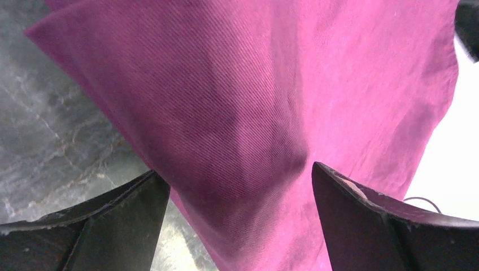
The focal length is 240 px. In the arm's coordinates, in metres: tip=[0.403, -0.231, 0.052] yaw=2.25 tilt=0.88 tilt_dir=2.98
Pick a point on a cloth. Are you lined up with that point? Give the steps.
Cloth: pixel (247, 88)
Where the gripper would land if lowered vertically: (240, 166)
Gap right in the image ≈ -0.025 m (measured in the arm's xy plane; from this camera angle, the point appears right of the landing spot)
Gap up in the image ≈ 0.054 m
Image right, in the arm's axes = (cos(yaw), sin(yaw)) = (cos(2.25), sin(2.25)) = (-0.628, 0.778)
Image up, in the arm's axes = (-sin(yaw), cos(yaw)) = (-0.778, -0.628)
Move = gap right × image right + gap up × image up = -0.025 × (-0.628, 0.778) + 0.054 × (-0.778, -0.628) = (-0.026, -0.053) m
Goal = tip + move = (0.403, -0.231) + (-0.026, -0.053) = (0.377, -0.284) m
Length of the move = √((-0.026)² + (-0.053)²) = 0.059 m
Lined up (within 0.02 m)? 0.059 ≥ 0.02, so no
